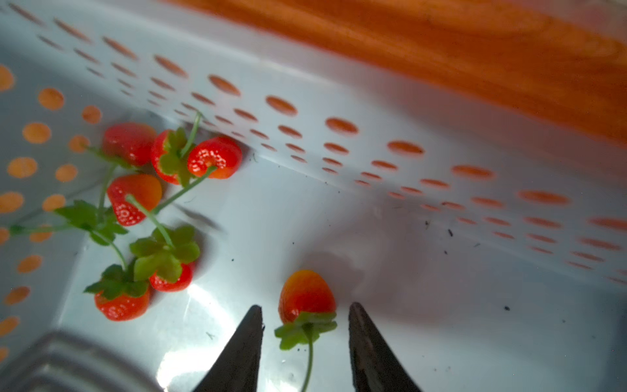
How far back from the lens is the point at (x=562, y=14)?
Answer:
Approximately 4.7 inches.
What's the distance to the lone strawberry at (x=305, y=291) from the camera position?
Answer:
Approximately 4.1 inches.
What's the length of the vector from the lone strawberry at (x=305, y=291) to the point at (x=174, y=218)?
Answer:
Approximately 3.3 inches.
